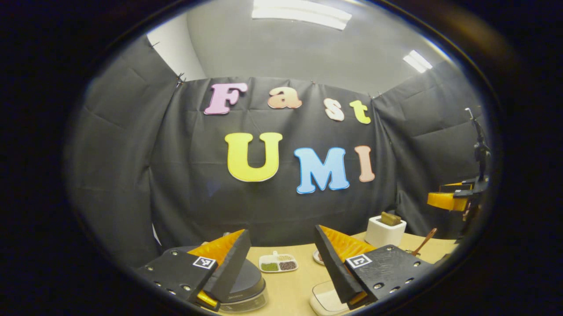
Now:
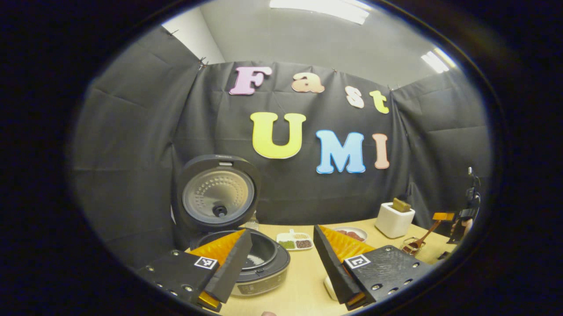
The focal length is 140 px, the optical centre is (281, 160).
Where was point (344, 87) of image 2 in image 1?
[323, 99]
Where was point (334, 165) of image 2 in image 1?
[315, 183]
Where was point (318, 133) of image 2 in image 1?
[297, 152]
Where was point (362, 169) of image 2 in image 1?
[346, 185]
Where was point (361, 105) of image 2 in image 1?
[341, 118]
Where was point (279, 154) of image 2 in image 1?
[256, 176]
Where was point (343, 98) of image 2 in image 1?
[322, 111]
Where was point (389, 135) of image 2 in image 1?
[372, 146]
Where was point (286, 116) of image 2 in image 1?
[262, 136]
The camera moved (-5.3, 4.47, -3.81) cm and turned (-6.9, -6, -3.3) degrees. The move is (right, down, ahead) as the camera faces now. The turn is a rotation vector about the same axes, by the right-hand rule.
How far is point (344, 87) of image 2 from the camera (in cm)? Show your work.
In image 1: (323, 99)
Lens distortion: too large to triangulate
Depth ≈ 91.5 cm
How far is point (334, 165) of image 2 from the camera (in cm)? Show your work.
In image 1: (315, 183)
Lens distortion: small
Without the rotation = (315, 183) rotated by (6.9, 6, 3.3) degrees = (329, 169)
Parallax in x = 329 - 334 = -5 px, too small to triangulate
Depth ≈ 89.0 cm
